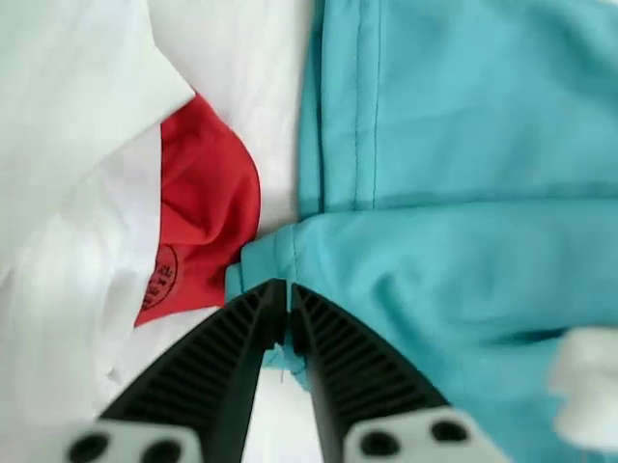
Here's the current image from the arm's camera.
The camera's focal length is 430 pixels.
Judging by eye, the point at (146,73) is fourteen centimetres from the camera.
The distance between the camera and the point at (471,38) comes out to sixteen centimetres.
The z-distance from the camera to the point at (237,28) is fifteen centimetres.
Seen from the camera, the point at (535,161) lies further off than the point at (266,328) by about five centimetres.
